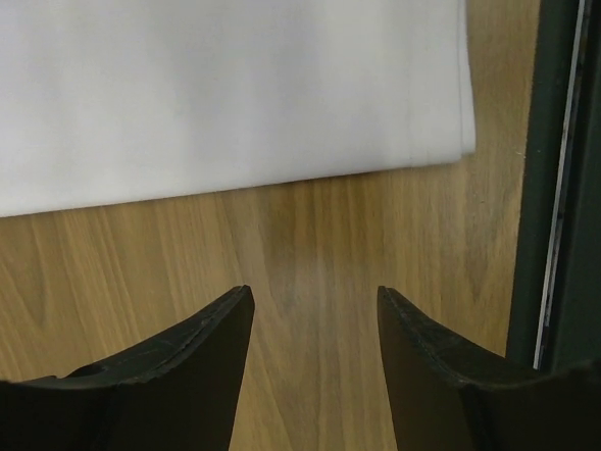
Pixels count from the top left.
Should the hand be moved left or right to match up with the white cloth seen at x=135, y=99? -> left
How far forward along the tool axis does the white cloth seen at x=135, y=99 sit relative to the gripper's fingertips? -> 7.7 cm
